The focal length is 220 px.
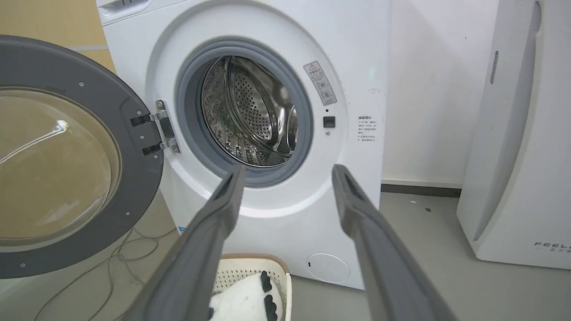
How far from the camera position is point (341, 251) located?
1.751 feet

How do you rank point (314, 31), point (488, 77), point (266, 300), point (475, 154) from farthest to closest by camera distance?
point (475, 154)
point (488, 77)
point (266, 300)
point (314, 31)

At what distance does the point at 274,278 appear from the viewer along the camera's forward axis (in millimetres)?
537

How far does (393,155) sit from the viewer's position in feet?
2.914

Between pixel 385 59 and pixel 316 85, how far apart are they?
11.9cm

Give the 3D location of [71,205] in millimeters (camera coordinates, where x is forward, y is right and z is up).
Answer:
(432, -437, -98)

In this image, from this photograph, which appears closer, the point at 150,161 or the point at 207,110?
the point at 150,161

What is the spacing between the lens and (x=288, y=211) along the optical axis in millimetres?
539

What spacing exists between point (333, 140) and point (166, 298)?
0.408 meters

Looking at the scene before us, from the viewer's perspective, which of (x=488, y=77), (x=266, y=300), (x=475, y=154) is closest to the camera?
(x=266, y=300)

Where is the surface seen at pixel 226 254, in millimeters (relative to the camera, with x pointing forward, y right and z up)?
(574, -151, -255)

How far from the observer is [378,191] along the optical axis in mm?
431

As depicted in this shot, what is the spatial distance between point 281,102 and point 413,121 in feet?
1.634

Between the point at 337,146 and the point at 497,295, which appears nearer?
the point at 337,146

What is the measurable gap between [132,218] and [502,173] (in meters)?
0.931

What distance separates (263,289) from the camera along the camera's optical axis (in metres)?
0.510

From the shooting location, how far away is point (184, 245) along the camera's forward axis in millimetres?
69

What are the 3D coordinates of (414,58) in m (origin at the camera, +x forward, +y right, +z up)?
(0.735, 0.443, 0.342)

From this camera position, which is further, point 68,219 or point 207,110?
point 207,110

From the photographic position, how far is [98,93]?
43.7 centimetres

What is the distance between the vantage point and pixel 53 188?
0.405 metres

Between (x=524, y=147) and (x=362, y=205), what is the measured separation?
2.017 feet
